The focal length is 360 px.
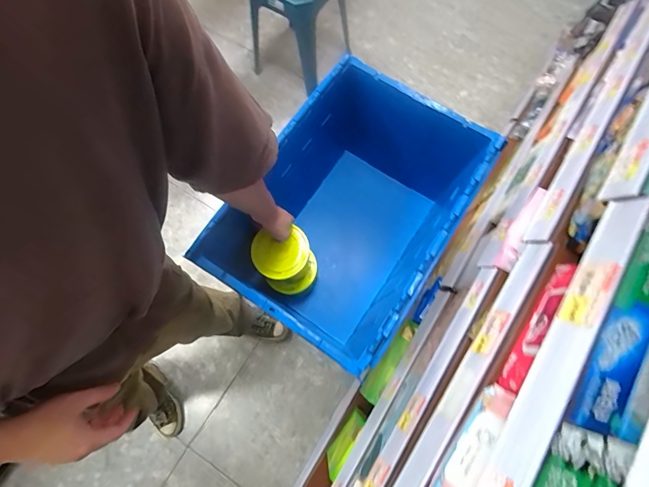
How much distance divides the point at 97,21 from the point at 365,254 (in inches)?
37.64

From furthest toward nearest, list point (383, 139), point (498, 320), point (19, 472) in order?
point (19, 472) > point (383, 139) > point (498, 320)

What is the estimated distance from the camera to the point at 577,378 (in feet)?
1.09

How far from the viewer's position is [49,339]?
375mm

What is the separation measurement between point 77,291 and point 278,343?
1.21 metres

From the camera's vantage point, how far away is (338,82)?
2.950 ft

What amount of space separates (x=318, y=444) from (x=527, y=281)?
1119 millimetres

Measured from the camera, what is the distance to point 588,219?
1.640ft

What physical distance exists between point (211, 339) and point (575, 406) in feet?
4.67

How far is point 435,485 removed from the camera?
0.44 metres

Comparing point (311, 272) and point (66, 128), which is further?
point (311, 272)

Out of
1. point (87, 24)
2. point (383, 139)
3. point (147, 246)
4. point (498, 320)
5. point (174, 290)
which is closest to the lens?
point (87, 24)

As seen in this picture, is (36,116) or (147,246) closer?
(36,116)

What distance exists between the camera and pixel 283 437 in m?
1.40

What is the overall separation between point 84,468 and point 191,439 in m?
0.42

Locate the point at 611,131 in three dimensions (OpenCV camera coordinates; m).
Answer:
(0.480, -0.187, 0.600)

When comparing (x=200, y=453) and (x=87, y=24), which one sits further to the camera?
(x=200, y=453)

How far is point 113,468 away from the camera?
55.12 inches

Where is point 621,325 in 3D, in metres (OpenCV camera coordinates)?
(0.262, 0.072, 0.316)

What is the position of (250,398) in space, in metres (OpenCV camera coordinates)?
(-0.300, 0.632, 1.458)

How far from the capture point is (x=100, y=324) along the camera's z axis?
443 mm

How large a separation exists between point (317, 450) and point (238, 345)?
20.22 inches

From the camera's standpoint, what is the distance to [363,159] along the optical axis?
115.9 cm
